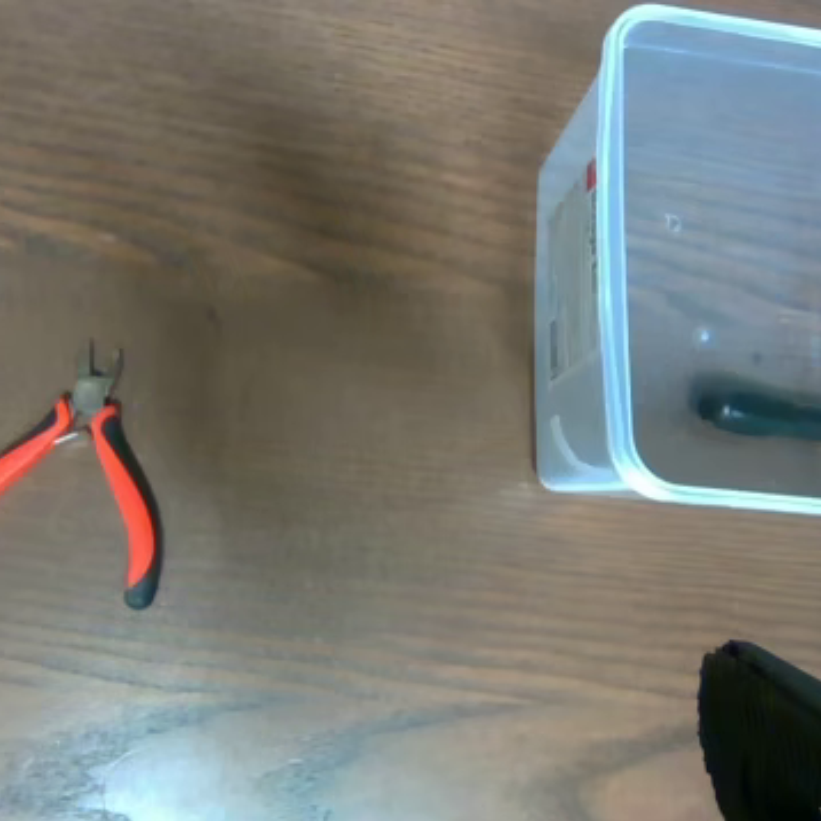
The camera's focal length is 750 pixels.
best vertical move in the frame to get closer to the container @ (x=806, y=180): up
To sit at the horizontal centre of the frame, the container @ (x=806, y=180) should move left.
